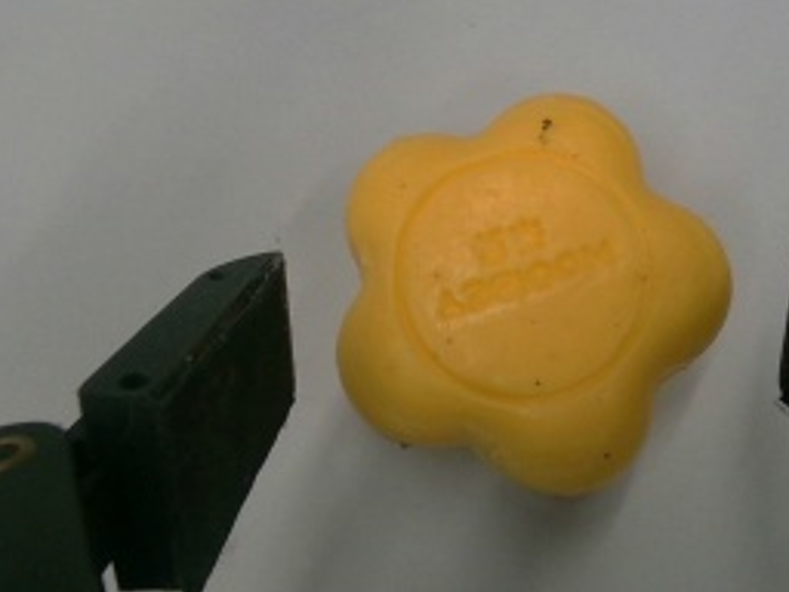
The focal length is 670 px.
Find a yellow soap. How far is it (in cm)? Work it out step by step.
Position in the image: (543, 297)
Opposite edges: (413, 441), (621, 128)
Size in pixels = sqrt((621 - 413)^2 + (441 - 128)^2) = 376 px
Real size ≈ 5.9 cm
Distance = focal length * real size / size in pixels = 670 * 5.9 / 376 = 10.5 cm
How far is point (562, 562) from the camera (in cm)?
12.1
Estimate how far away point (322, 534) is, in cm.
12.6
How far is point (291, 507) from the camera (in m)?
0.13
